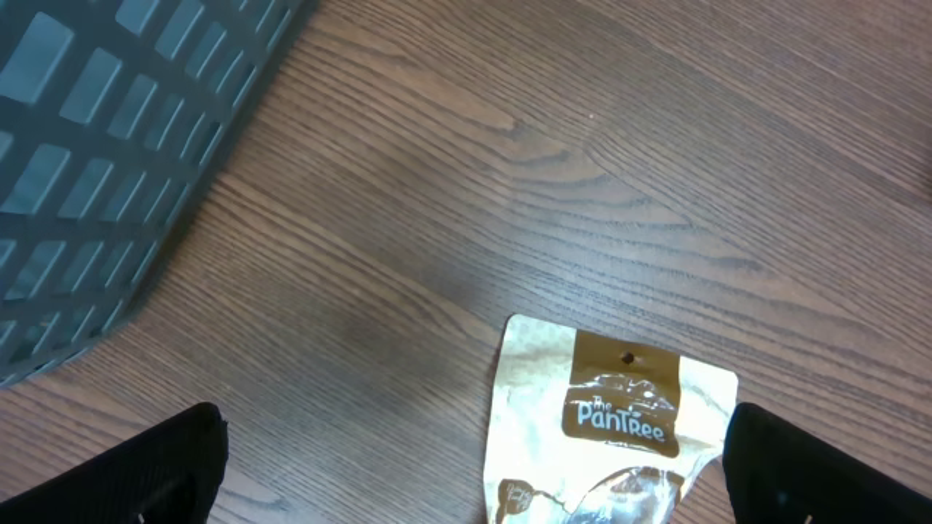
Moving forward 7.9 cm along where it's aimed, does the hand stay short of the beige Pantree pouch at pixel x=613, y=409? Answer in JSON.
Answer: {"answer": true}
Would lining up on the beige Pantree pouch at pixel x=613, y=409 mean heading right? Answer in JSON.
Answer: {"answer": true}
